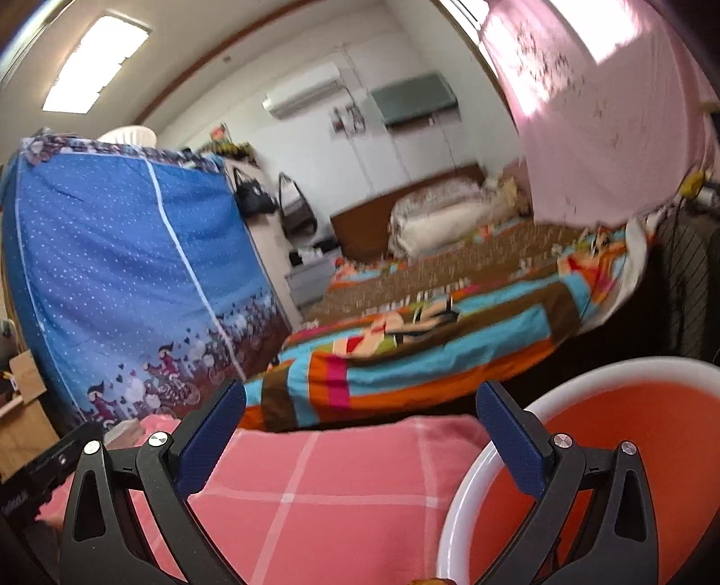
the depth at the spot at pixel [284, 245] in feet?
By my estimate, the spot at pixel [284, 245] is 8 feet from the camera.
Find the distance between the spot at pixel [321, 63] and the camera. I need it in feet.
The spot at pixel [321, 63] appears at a camera distance of 7 feet.
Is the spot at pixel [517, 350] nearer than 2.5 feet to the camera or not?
yes
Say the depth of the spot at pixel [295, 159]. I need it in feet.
The depth of the spot at pixel [295, 159] is 8 feet.
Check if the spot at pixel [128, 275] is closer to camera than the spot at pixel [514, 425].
no
